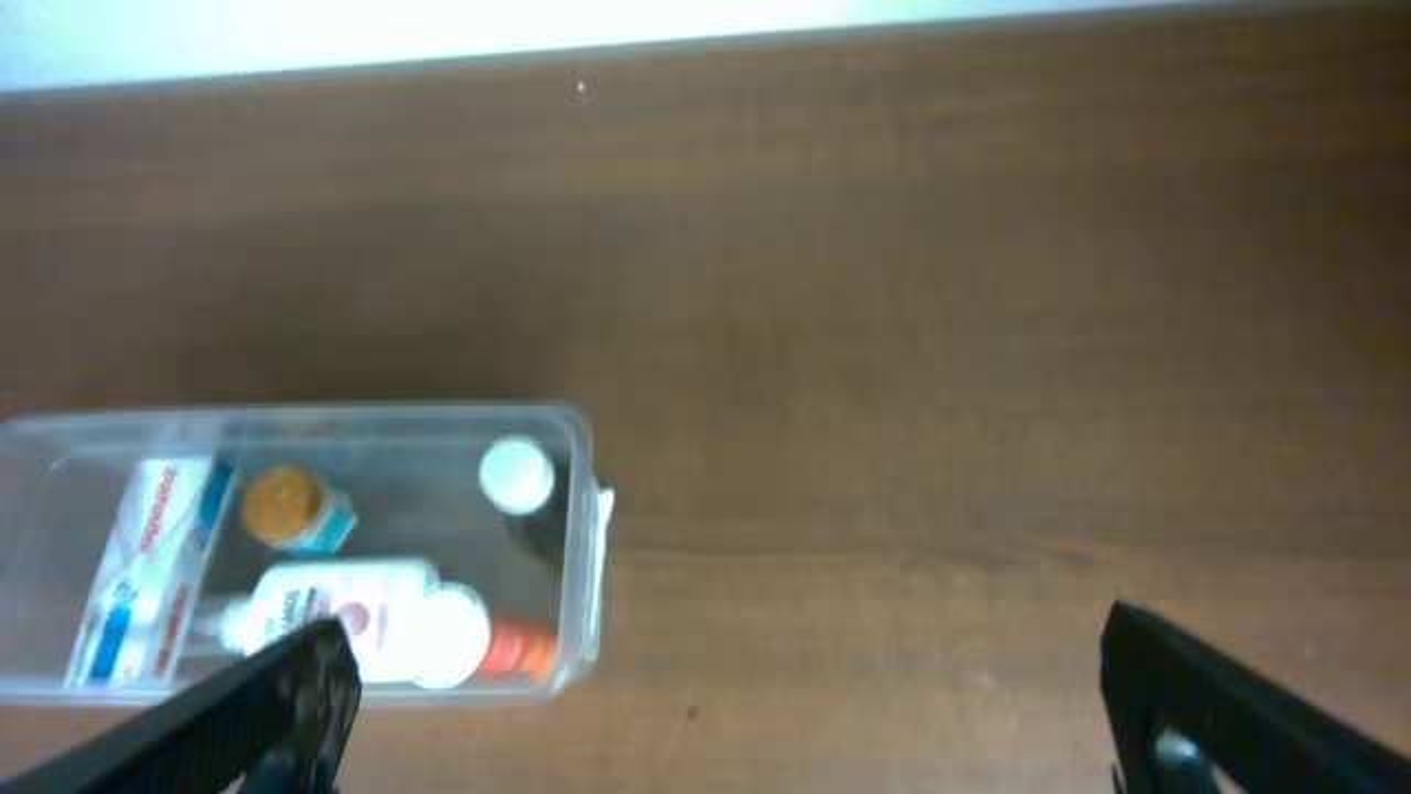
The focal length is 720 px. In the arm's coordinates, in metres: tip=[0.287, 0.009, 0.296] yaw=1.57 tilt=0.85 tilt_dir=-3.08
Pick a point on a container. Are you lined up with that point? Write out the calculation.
Container: at (393, 455)
Going straight down, the gripper lands at: (741, 700)
Offset right in the image ≈ -0.192 m
Offset up in the image ≈ 0.125 m
Image right, in the arm's axes = (cos(yaw), sin(yaw)) = (cos(1.57), sin(1.57)) = (0.001, 1.000)
Image up, in the arm's axes = (-sin(yaw), cos(yaw)) = (-1.000, 0.001)
Move = offset right · image right + offset up · image up = -0.192 · (0.001, 1.000) + 0.125 · (-1.000, 0.001) = (-0.125, -0.192) m
Target = tip + move = (0.287, 0.009) + (-0.125, -0.192) = (0.162, -0.183) m
Length of the move = √((-0.125)² + (-0.192)²) = 0.229 m
Lined up (within 0.02 m)? 0.229 ≥ 0.02, so no
